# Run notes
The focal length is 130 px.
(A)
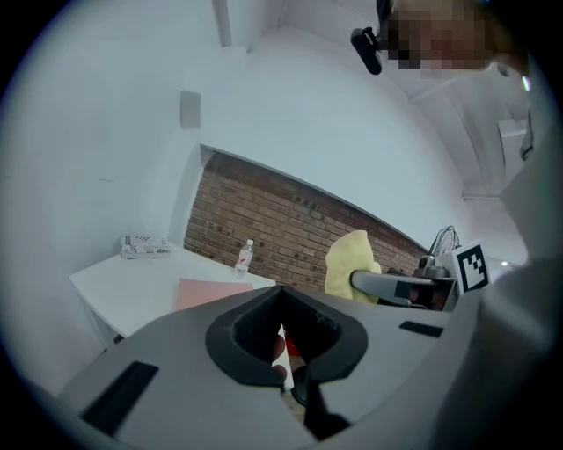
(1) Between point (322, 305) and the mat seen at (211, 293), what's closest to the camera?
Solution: Point (322, 305).
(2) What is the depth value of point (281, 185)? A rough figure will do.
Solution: 95cm.
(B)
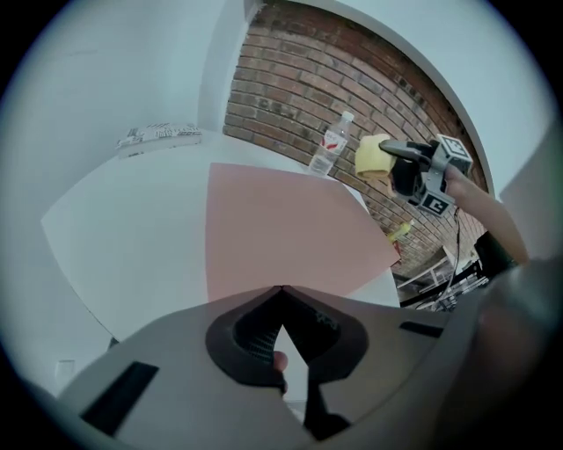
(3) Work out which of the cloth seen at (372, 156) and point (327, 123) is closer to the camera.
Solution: The cloth seen at (372, 156).
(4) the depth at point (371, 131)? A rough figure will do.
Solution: 49cm.
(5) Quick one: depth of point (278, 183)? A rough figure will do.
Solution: 22cm.
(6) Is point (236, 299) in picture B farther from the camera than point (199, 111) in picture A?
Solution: No.
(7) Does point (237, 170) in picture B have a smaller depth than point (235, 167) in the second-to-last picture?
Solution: Yes.
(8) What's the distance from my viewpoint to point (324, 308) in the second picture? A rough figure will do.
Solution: 7cm.
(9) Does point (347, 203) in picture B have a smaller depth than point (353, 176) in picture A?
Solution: Yes.
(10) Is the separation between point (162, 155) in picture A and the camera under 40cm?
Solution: No.
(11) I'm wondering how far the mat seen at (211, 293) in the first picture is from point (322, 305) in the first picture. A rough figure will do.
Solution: 50cm.
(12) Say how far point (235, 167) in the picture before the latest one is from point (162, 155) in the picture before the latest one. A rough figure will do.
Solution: 49cm.
